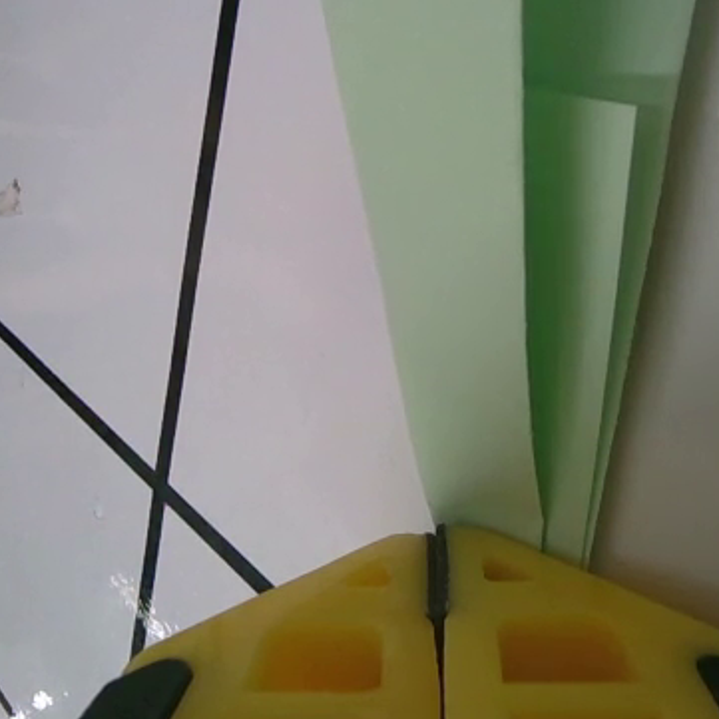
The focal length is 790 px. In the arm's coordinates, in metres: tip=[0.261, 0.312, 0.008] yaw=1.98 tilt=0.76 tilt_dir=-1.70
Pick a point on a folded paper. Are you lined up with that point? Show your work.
Folded paper: pixel (447, 160)
Spot straight below the gripper: (459, 567)
Error right in the image ≈ 0.006 m
Error up in the image ≈ 0.049 m
Image right, in the arm's axes = (cos(yaw), sin(yaw)) = (cos(1.98), sin(1.98)) = (-0.398, 0.917)
Image up, in the arm's axes = (-sin(yaw), cos(yaw)) = (-0.917, -0.398)
Move = error right × image right + error up × image up = 0.006 × (-0.398, 0.917) + 0.049 × (-0.917, -0.398) = (-0.047, -0.014) m
Target = tip + move = (0.261, 0.312) + (-0.047, -0.014) = (0.214, 0.298) m
Length of the move = √((-0.047)² + (-0.014)²) = 0.049 m
Lined up (within 0.02 m)? 0.049 ≥ 0.02, so no
